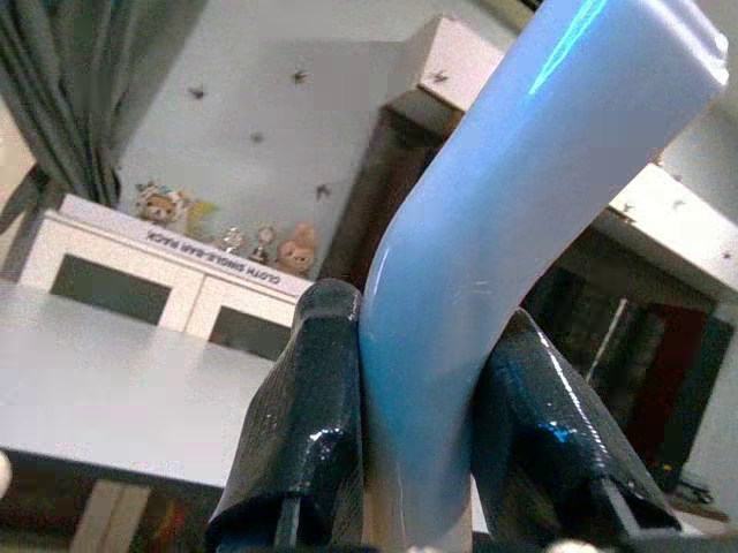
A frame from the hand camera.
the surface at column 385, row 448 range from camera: 7.1 cm
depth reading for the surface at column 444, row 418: 7.1 cm
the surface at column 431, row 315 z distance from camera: 6.5 cm
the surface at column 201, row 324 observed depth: 110.8 cm
